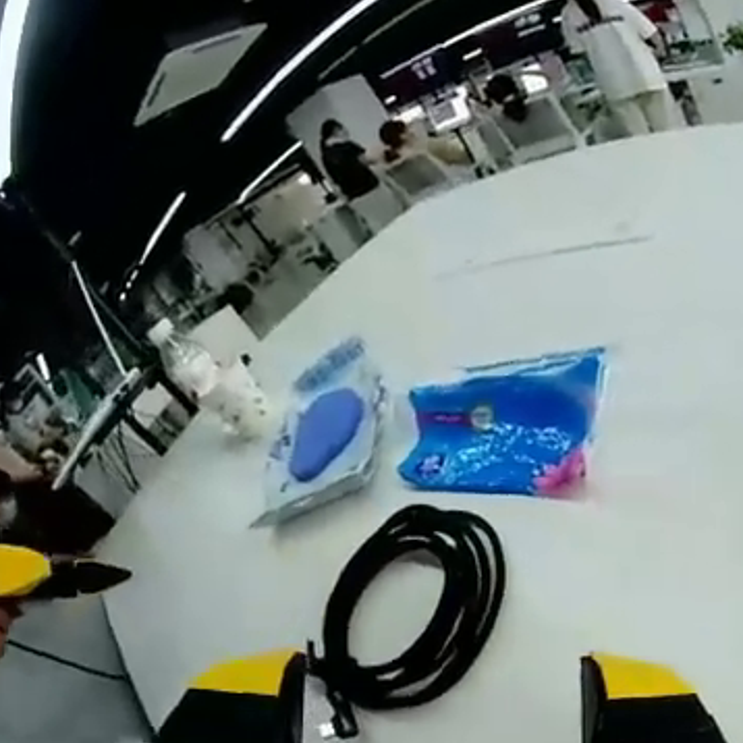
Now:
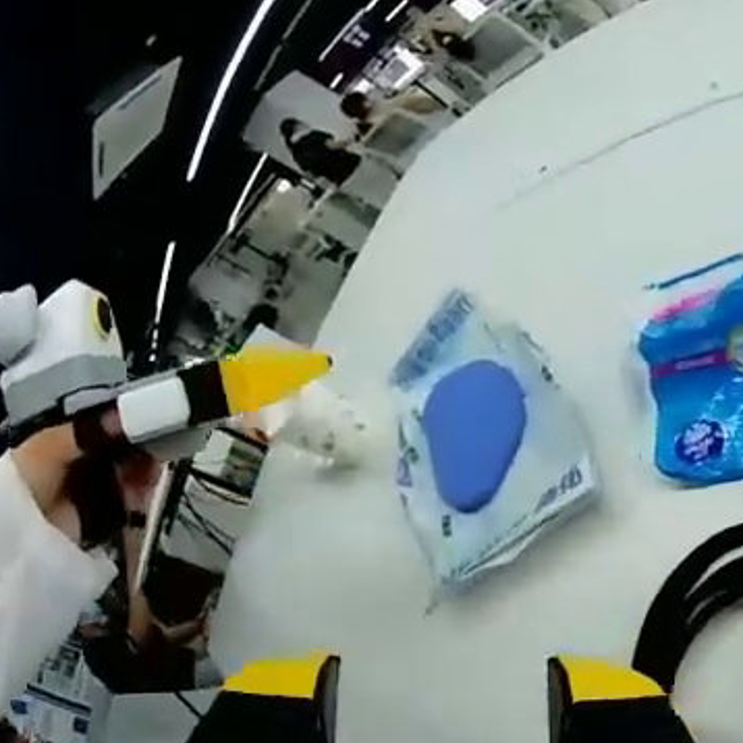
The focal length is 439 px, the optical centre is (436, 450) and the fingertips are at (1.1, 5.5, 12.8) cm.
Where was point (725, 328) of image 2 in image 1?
[473, 400]
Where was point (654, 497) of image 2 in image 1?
[397, 490]
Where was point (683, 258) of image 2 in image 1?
[496, 355]
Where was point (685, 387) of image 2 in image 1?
[438, 431]
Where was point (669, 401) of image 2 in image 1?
[426, 438]
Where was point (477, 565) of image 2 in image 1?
[289, 508]
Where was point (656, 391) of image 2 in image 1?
[421, 430]
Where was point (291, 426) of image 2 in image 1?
[216, 393]
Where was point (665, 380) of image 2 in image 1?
[427, 425]
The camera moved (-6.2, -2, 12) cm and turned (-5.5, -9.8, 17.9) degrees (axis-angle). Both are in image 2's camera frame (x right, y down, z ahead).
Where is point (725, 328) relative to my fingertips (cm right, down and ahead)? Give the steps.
In image 1: (473, 400)
Lens distortion: too large to triangulate
Depth: about 14.1 cm
Right of the camera: about 11.4 cm
Down from the camera: about -4.8 cm
From the fingertips = (right, down, depth) - fingertips = (11.4, -4.8, 14.1) - (1.1, 5.5, 12.8) = (10.3, -10.3, 1.3) cm
If I closed now, would that point be between the fingertips? no
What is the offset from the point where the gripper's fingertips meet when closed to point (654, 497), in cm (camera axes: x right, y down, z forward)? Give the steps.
In image 1: (397, 490)
Lens distortion: too large to triangulate
Depth: about 16.2 cm
Right of the camera: about 8.9 cm
Down from the camera: about 1.9 cm
From the fingertips = (right, down, depth) - fingertips = (8.9, 1.9, 16.2) - (1.1, 5.5, 12.8) = (7.8, -3.6, 3.4) cm
If I closed now, would that point be between the fingertips? no
